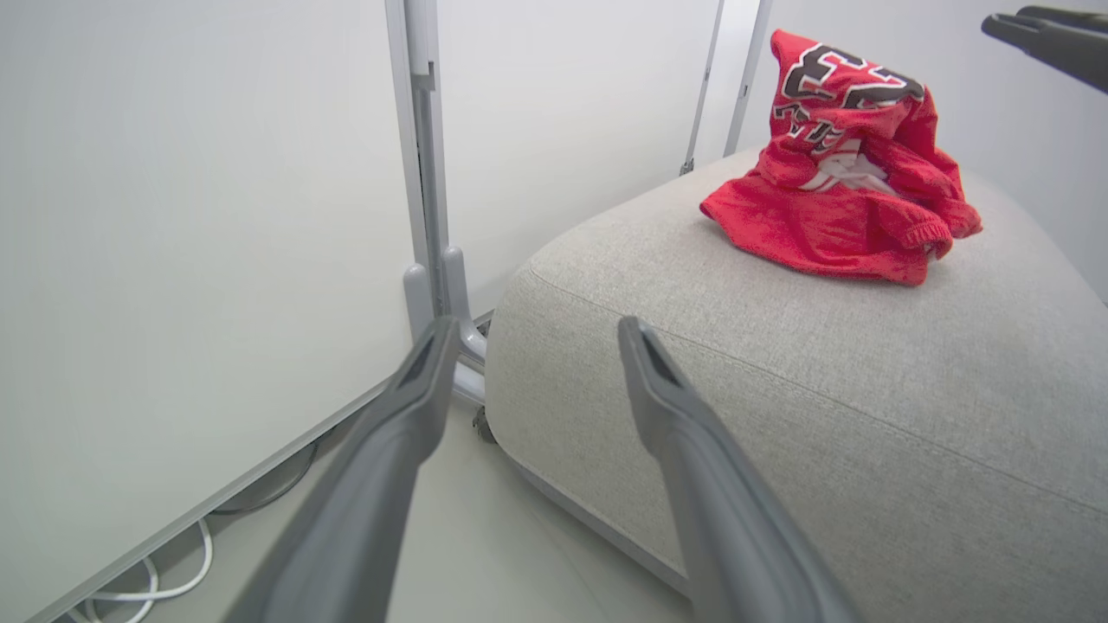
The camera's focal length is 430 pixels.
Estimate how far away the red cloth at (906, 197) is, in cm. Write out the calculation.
Actual size: about 17.0 cm
Opposite edges: (770, 140), (981, 229)
Apparent size = sqrt((981 - 770)^2 + (229 - 140)^2) = 229 px
Depth = focal length * actual size / apparent size = 430 * 17.0 / 229 = 31.9 cm
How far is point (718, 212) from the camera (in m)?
0.416
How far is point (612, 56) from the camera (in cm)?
85.8
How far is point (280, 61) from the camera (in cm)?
39.0
